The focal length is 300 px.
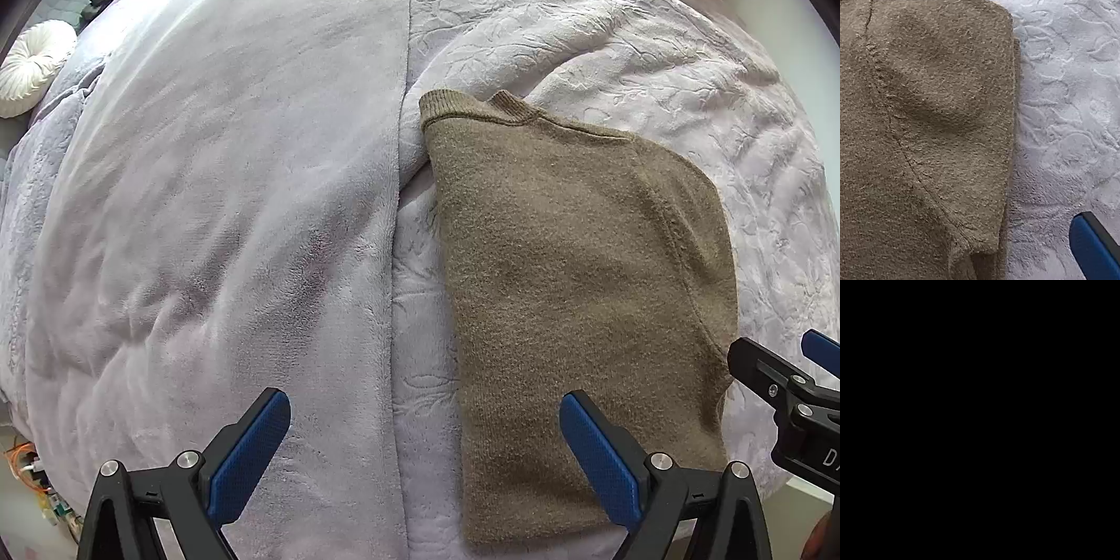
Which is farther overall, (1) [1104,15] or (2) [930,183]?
(1) [1104,15]

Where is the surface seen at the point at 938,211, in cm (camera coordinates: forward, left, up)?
(17.4, 2.4, -4.3)

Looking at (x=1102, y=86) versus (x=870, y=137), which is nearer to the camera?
(x=870, y=137)

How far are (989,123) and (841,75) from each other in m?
0.10

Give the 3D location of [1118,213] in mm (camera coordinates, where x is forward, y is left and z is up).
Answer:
(213, -110, -58)

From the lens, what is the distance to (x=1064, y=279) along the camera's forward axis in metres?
0.21

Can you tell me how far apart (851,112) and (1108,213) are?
200 mm

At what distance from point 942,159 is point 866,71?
7.6cm

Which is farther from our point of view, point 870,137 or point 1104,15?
point 1104,15

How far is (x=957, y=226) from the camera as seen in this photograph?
0.17 meters

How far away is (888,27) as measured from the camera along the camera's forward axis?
184mm

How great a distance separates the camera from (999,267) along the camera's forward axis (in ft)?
0.62

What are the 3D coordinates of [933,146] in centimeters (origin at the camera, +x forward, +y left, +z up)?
(18.5, 2.9, -0.4)

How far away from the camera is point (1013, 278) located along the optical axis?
7.99 inches

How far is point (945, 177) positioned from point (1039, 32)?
13.0cm

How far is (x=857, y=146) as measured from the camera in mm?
177

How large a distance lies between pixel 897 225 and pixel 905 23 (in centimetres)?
13.2

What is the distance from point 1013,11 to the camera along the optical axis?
21.3 centimetres

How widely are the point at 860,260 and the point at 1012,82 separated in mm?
153

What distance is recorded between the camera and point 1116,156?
0.22 metres

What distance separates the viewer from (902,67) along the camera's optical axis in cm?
18.2
